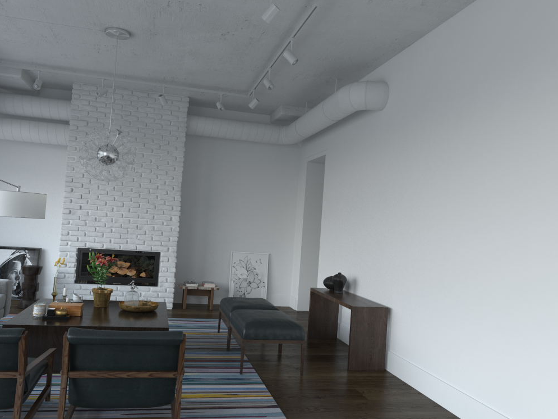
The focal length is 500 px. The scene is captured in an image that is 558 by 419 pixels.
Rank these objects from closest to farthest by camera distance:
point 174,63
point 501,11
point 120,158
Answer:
point 501,11 → point 120,158 → point 174,63

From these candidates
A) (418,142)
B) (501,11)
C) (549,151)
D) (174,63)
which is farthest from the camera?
(174,63)

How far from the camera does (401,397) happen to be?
409 centimetres

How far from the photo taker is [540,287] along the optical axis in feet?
10.1

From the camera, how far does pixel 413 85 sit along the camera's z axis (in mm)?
4849

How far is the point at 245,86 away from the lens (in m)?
6.81

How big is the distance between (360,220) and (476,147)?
2219 millimetres

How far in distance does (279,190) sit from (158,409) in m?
5.39

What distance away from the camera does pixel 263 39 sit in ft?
16.6

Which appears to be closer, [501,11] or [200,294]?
[501,11]

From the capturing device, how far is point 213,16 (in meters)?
4.59

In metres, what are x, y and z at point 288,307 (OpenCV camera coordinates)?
(0.16, 1.65, 8.38)

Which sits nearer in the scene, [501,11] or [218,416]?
[218,416]

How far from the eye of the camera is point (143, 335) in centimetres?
276

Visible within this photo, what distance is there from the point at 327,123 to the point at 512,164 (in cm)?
320

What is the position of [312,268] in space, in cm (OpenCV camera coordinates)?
(55, 97, 819)

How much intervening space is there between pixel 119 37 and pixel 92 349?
3583mm

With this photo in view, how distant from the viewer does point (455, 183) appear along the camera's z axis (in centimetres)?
403

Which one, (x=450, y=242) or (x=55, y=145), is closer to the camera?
(x=450, y=242)

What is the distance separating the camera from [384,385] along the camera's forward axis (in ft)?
14.4

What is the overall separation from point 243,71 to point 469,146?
321cm

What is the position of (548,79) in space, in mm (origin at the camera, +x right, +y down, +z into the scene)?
(1692, -816, 3136)

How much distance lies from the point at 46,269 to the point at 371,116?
5.36m
